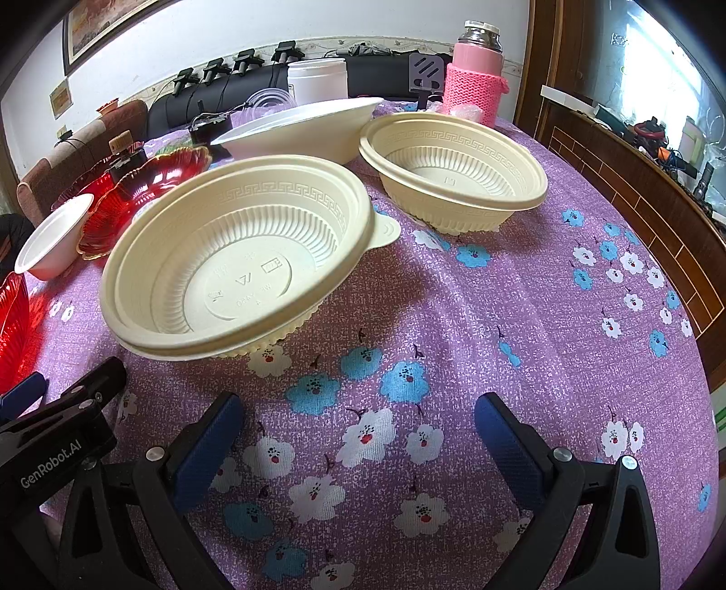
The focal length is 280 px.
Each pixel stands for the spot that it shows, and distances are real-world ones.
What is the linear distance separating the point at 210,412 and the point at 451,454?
9.0 cm

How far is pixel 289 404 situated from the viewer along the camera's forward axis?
4.21 inches

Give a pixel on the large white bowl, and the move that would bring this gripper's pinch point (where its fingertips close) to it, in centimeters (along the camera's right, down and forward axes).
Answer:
[304, 130], offset (-3.6, -15.5, 2.0)

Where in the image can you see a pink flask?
(474, 77)

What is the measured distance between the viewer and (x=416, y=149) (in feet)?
0.681

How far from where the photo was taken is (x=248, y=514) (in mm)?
78

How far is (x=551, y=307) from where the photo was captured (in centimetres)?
13.5

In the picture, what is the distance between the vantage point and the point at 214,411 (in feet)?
0.276

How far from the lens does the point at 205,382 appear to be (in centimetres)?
11.1

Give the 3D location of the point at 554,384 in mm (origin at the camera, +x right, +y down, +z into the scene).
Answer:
(95, 35, 107)

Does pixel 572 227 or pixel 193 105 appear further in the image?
pixel 193 105

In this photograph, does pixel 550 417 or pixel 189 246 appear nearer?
pixel 550 417

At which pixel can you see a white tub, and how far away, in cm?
(318, 80), 25.3 cm

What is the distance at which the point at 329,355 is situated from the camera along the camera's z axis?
12.1cm

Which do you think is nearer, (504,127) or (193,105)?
(504,127)

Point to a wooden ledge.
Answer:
(635, 182)

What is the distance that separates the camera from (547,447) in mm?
63

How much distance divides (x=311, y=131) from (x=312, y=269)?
9.4 centimetres

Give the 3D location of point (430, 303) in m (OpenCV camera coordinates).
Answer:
(0.035, -0.005, 0.133)

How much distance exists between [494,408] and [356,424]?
2.05 inches
